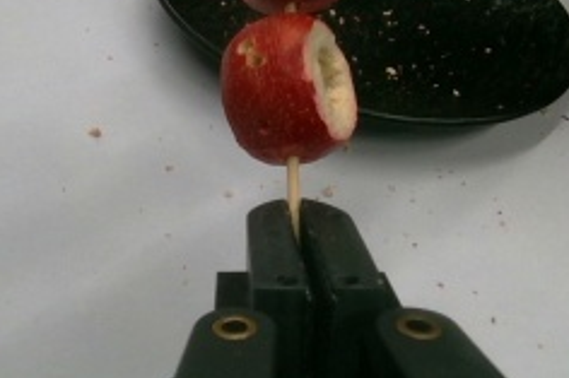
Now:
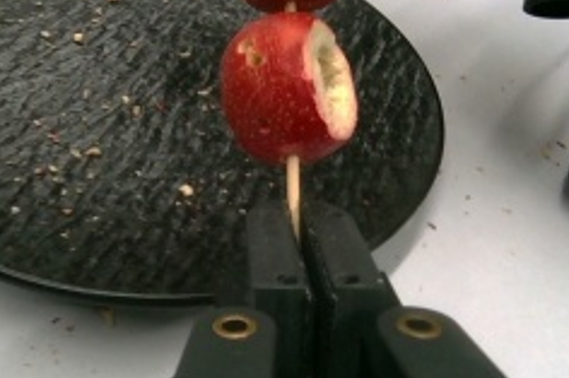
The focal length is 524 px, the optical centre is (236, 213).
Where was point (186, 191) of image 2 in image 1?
[391, 71]
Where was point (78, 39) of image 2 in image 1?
out of view
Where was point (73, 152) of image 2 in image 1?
hidden
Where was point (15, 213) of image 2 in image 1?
hidden
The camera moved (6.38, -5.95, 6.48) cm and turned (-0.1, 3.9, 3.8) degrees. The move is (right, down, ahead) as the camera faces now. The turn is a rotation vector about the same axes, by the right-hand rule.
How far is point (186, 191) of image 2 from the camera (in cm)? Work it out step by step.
In image 1: (391, 71)
Lens distortion: small
With the camera's turn undone = (391, 71) rotated by (0.1, -3.9, -3.8) degrees = (343, 64)
Disparity in x = 343 - 186 = 157 px
Pixels from centre = 343 - 236 = 107 px
Depth = (focal length * move right - pixels from centre * move ahead) / disparity = (524 * 6.38 - 107 * 6.48) / 157 = (3343.12 - 693.36) / 157 = 2649.76 / 157 = 16.9 cm
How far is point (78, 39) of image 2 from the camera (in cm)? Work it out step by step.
In image 1: out of view, so can't triangulate
Estimated depth ≈ 21.1 cm
